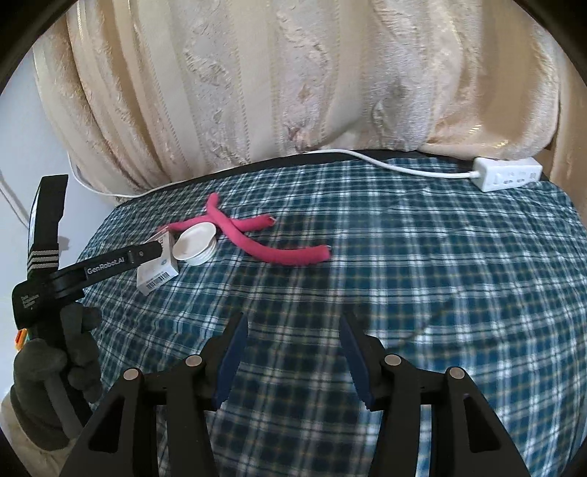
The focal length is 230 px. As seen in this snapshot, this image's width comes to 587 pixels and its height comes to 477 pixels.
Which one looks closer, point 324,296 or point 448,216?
point 324,296

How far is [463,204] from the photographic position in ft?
0.747

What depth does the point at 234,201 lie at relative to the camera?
345mm

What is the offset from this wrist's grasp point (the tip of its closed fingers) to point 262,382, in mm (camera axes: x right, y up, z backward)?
(-26, -61, -27)

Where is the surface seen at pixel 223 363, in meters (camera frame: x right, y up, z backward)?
(-0.028, -0.040, -0.077)

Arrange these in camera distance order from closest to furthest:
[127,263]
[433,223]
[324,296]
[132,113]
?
[127,263], [324,296], [433,223], [132,113]

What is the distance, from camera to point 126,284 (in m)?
0.280

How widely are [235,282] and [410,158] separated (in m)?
0.330

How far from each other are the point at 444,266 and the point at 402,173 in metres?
0.179

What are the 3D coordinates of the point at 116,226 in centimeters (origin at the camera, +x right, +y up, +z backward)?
(-46.2, 8.1, -44.5)

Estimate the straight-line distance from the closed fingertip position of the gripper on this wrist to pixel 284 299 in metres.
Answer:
0.076

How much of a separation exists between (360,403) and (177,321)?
0.193 meters

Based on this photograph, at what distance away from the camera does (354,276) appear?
8.01 inches

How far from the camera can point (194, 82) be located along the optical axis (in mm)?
274

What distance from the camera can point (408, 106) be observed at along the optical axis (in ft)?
0.748

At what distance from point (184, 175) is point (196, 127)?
0.504 ft

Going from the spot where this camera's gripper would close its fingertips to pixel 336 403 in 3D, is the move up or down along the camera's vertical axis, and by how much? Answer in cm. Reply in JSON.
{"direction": "down", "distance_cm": 6.6}

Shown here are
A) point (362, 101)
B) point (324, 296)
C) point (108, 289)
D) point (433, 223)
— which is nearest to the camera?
point (324, 296)

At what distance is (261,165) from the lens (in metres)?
0.411

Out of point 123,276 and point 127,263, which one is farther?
point 123,276

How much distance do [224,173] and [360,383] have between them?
46.7 centimetres

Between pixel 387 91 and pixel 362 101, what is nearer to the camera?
pixel 387 91

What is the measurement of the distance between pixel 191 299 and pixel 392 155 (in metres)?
0.367

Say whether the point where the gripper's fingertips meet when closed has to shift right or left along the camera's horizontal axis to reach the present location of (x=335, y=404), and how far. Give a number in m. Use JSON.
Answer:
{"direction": "right", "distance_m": 0.027}

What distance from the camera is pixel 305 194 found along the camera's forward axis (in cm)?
30.9

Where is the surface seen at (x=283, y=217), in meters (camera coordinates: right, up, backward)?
(-0.015, 0.052, -0.282)

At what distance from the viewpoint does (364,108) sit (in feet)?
0.876
